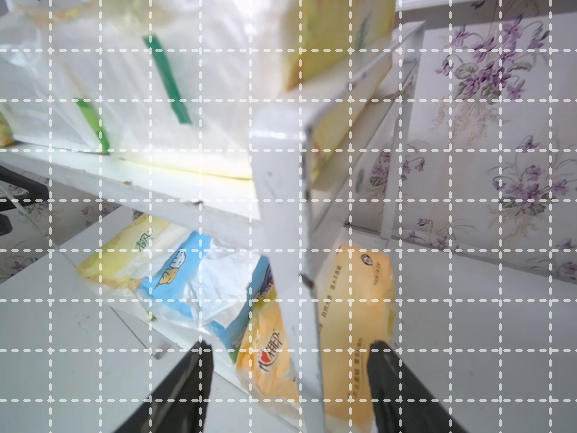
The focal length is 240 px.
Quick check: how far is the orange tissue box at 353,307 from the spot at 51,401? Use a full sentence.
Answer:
Going straight from the orange tissue box at 353,307 to the spot at 51,401 covers 46.8 centimeters.
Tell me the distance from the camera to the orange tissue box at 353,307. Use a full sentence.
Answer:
From the viewpoint of this photo, the orange tissue box at 353,307 is 18.4 centimeters away.
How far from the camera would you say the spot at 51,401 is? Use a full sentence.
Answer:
Seen from the camera, the spot at 51,401 lies at a depth of 35.0 centimeters.
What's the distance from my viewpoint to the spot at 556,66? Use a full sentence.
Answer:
The photo places the spot at 556,66 at a depth of 33.2 centimeters.
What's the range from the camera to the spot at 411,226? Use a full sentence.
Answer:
From where the picture was taken, the spot at 411,226 is about 54.2 centimeters away.
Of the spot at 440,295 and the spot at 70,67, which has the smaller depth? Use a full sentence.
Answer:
From the camera's viewpoint, the closer of the spot at 440,295 and the spot at 70,67 is the spot at 70,67.
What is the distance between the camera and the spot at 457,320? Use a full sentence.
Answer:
The z-distance from the camera to the spot at 457,320 is 37.8 centimeters.
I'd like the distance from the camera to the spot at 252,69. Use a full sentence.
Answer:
From the viewpoint of this photo, the spot at 252,69 is 5.4 centimeters away.
